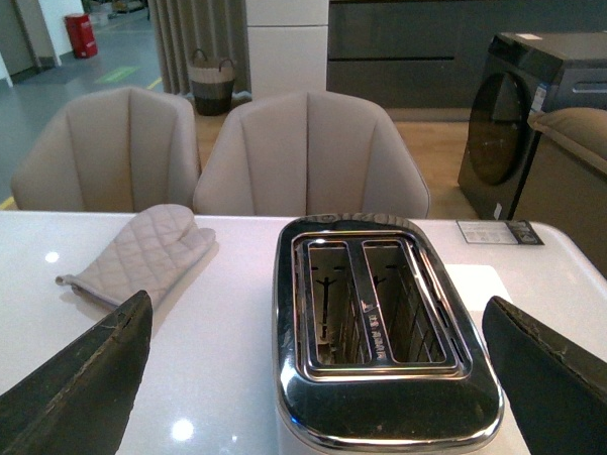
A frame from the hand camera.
hand lateral shift for the toaster at (380, 345): 2.4 in to the right.
the toaster at (380, 345) along-axis distance ahead of gripper: 5.1 in.
Up/down (gripper camera) from the gripper's centerline to the toaster at (380, 345): Down.
